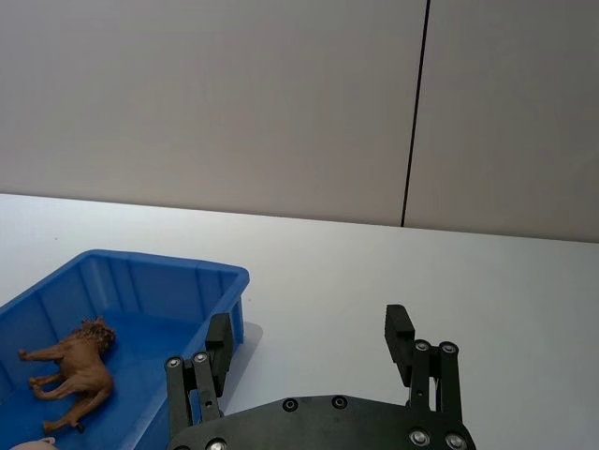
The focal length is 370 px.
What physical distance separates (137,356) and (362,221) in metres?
0.37

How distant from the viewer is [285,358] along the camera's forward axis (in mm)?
337

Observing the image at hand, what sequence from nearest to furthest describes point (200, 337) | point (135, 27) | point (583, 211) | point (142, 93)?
point (200, 337) → point (583, 211) → point (135, 27) → point (142, 93)

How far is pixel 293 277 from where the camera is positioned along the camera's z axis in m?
0.45

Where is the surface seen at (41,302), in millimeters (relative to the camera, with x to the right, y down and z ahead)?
(-224, 67, 318)

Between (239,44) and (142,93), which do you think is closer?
(239,44)

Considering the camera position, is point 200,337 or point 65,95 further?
point 65,95

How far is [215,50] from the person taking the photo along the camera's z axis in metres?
0.52

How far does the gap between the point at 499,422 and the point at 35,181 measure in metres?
0.81

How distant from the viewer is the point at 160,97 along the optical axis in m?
0.57

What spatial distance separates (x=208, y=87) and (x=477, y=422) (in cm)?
51.9

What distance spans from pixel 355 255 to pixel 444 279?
115 millimetres

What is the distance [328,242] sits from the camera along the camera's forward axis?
0.52 m

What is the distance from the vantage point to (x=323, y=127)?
53.1 cm

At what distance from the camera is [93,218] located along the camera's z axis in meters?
0.60

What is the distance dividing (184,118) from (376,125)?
29.4cm

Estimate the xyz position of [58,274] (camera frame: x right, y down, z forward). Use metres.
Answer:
(-0.220, 0.045, 0.335)

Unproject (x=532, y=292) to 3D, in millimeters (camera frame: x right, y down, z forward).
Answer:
(266, 76, 415)

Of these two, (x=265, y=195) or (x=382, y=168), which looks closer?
(x=382, y=168)

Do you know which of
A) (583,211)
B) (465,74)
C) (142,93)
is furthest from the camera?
(142,93)

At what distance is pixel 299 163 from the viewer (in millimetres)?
564

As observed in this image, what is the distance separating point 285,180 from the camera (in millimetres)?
581

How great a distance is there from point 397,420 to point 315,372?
0.788ft
